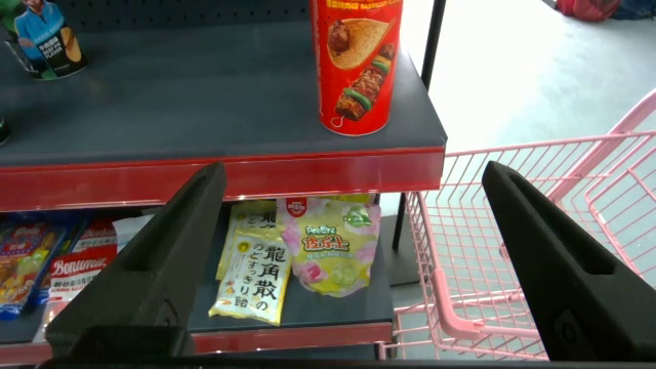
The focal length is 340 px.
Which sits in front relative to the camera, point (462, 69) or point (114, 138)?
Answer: Point (114, 138).
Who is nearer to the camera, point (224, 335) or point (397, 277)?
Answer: Point (224, 335).
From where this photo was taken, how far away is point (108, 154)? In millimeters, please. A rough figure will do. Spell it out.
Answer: Two hundred eighty-five millimetres.
